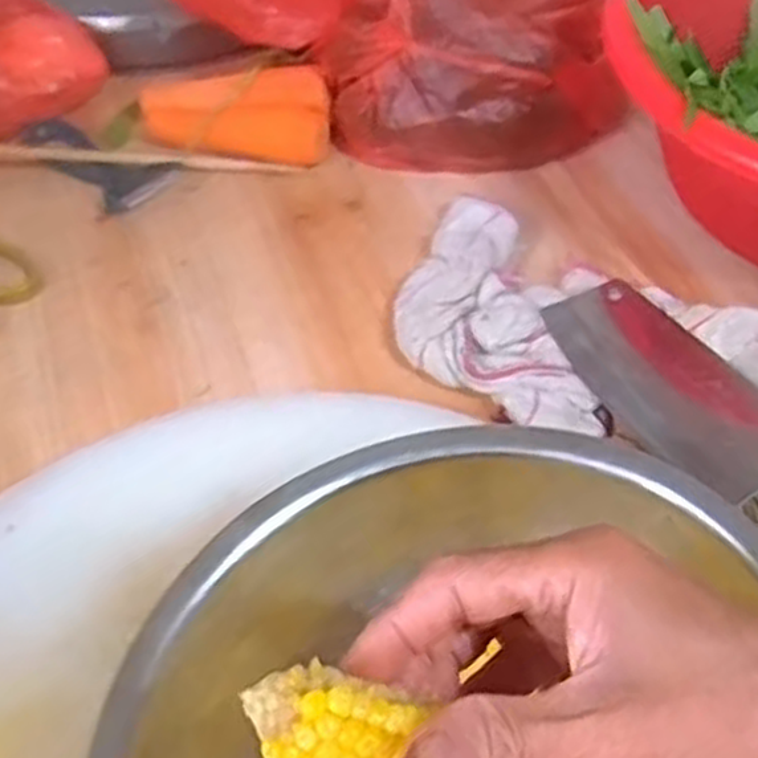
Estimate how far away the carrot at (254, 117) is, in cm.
74.4
